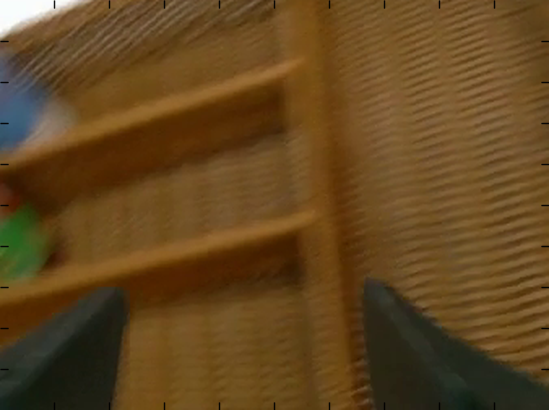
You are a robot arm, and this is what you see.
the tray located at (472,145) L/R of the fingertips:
right
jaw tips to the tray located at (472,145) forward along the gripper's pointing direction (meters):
0.145
